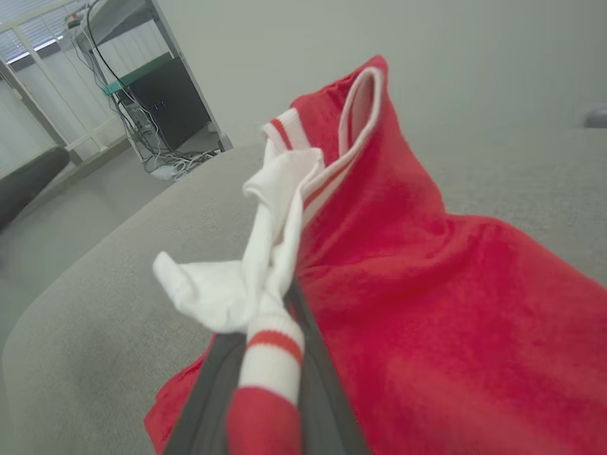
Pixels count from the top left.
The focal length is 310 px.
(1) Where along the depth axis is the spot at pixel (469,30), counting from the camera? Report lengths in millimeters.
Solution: 554 millimeters
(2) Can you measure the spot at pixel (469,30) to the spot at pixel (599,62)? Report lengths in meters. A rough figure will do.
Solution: 0.19 meters
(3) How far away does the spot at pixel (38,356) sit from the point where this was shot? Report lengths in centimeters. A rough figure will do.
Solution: 28 centimeters
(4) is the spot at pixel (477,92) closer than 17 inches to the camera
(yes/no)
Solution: no
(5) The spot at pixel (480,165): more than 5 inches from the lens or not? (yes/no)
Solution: yes
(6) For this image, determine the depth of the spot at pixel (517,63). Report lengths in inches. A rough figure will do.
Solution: 22 inches
